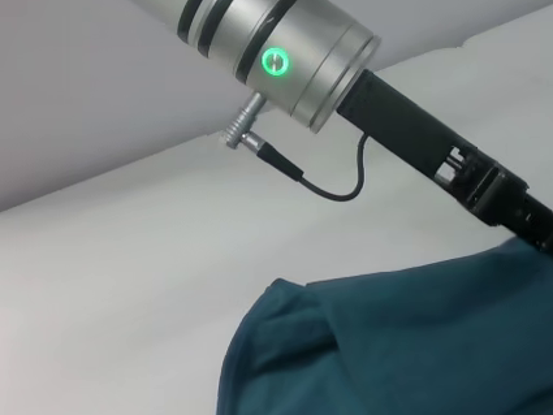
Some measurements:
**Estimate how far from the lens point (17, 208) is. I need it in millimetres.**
795

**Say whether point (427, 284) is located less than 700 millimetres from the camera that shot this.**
Yes

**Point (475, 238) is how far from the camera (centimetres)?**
53.0

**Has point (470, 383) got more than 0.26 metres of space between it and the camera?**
Yes

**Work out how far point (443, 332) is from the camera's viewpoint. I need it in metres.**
0.456

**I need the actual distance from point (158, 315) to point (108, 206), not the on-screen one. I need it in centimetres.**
20.4

